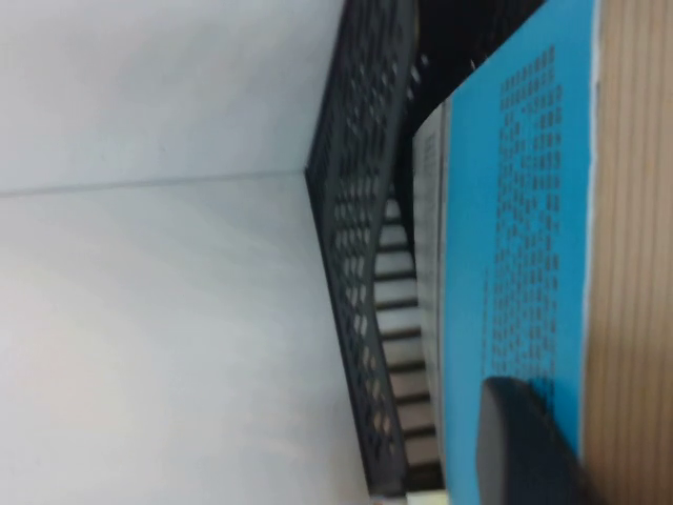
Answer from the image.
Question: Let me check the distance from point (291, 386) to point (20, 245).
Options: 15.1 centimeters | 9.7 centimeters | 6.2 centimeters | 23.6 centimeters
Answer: 23.6 centimeters

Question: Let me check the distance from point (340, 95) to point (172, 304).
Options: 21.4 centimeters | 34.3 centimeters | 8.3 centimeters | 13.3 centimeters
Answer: 21.4 centimeters

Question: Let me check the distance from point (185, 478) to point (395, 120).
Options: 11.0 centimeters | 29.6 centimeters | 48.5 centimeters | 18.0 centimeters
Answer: 29.6 centimeters

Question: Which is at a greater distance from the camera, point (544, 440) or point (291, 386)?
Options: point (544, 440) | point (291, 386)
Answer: point (291, 386)

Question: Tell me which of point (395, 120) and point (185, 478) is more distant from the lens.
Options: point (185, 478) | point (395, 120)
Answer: point (185, 478)

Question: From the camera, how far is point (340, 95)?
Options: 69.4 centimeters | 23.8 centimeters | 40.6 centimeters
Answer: 40.6 centimeters

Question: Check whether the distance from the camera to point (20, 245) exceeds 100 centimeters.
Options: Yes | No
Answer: No

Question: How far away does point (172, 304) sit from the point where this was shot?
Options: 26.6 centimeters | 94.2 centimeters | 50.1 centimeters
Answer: 50.1 centimeters

